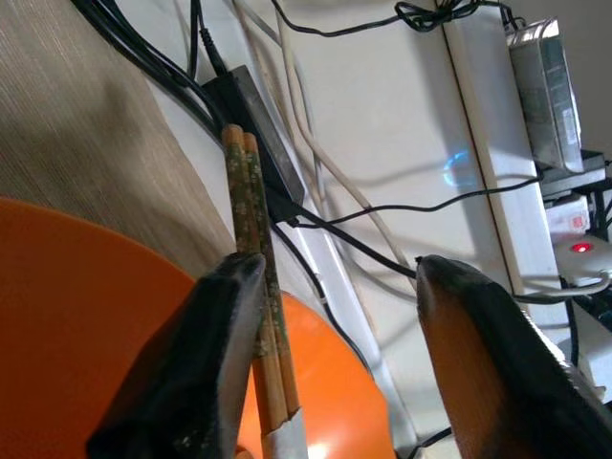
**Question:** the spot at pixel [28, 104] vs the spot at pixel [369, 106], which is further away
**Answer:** The spot at pixel [369, 106].

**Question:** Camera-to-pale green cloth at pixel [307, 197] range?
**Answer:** Not in view.

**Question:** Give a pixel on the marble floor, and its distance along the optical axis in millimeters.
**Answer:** Not in frame.

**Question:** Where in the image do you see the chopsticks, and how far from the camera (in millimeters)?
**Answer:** [246, 212], 124 millimetres

